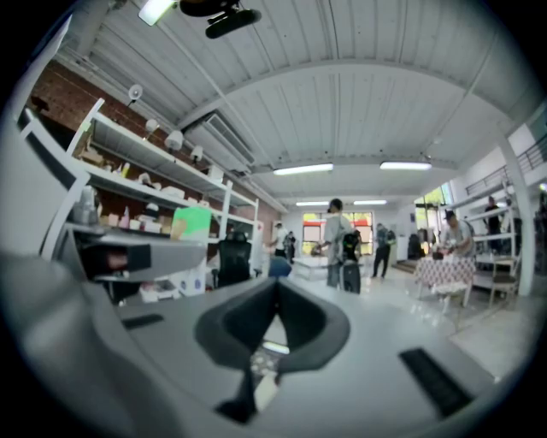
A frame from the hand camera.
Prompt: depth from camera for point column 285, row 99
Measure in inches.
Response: 54.8 in.

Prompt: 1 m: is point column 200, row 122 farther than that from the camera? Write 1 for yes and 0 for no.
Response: 1

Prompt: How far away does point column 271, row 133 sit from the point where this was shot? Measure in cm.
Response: 204.4 cm.

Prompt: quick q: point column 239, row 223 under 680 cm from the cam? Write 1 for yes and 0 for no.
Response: 1

